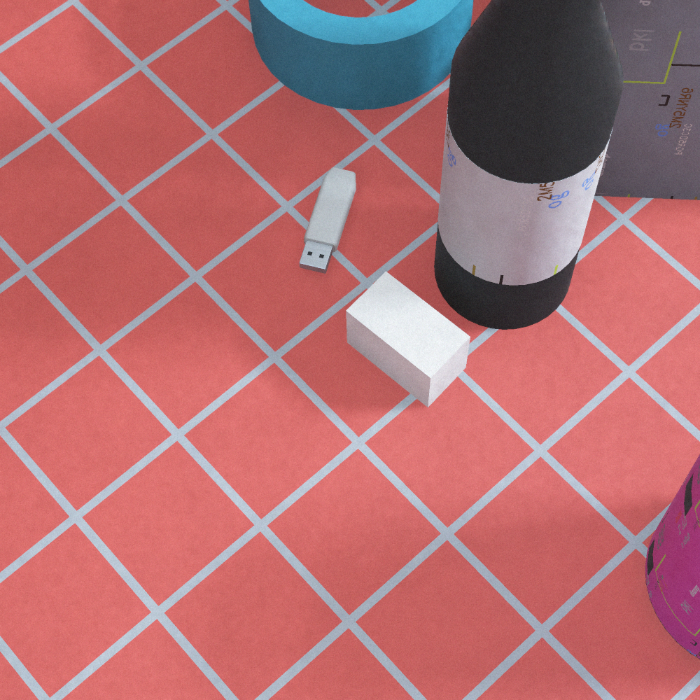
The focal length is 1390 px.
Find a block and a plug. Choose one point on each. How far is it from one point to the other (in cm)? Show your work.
Block: pixel (407, 339), depth ~ 55.9 cm
Plug: pixel (327, 219), depth ~ 60.9 cm
Offset in the image plane ~ 6.2 cm
Depth offset = 60.9 - 55.9 = 5.0 cm
Distance = sqrt(offset in the image plane**2 + depth offset**2) = sqrt(6.2**2 + 5.0**2) = 8.0 cm
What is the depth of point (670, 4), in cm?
50.3
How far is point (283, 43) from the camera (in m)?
0.620
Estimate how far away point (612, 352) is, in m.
0.588
